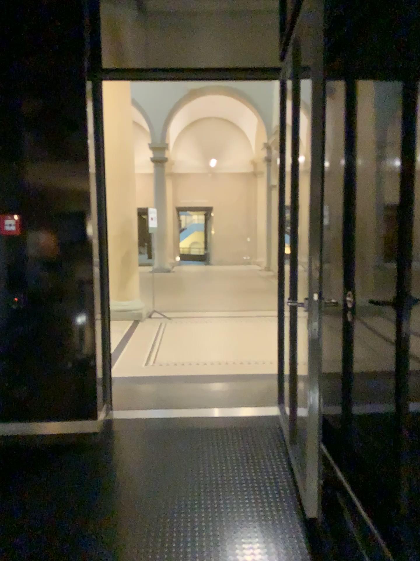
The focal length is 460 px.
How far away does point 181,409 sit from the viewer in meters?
3.67

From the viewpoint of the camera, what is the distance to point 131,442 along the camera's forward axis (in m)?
3.13

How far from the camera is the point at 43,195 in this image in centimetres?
312

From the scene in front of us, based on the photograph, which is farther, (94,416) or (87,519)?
(94,416)

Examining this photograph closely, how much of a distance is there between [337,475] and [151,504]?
988mm

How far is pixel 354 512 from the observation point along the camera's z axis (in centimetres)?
221

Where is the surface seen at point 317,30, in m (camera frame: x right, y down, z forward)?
(0.47, -1.07, 2.03)

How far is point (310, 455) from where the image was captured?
7.21 ft

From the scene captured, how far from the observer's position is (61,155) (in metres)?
3.11

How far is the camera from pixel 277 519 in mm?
2346

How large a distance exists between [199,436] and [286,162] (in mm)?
1954

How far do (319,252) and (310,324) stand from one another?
34 cm

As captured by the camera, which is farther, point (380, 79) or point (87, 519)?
point (87, 519)

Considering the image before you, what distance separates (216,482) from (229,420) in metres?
0.77

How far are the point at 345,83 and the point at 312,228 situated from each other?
69 cm

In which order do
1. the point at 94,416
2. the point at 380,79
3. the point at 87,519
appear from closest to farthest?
1. the point at 380,79
2. the point at 87,519
3. the point at 94,416

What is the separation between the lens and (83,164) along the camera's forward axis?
3.12 m

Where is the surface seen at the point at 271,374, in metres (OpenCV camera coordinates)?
(0.61, 0.98, 4.52)

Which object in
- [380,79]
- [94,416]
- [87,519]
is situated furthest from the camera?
[94,416]

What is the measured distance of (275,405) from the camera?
11.6 ft

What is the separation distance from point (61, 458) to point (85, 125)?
2.15 metres

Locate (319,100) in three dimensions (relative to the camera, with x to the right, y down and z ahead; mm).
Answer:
(496, -779, 2086)
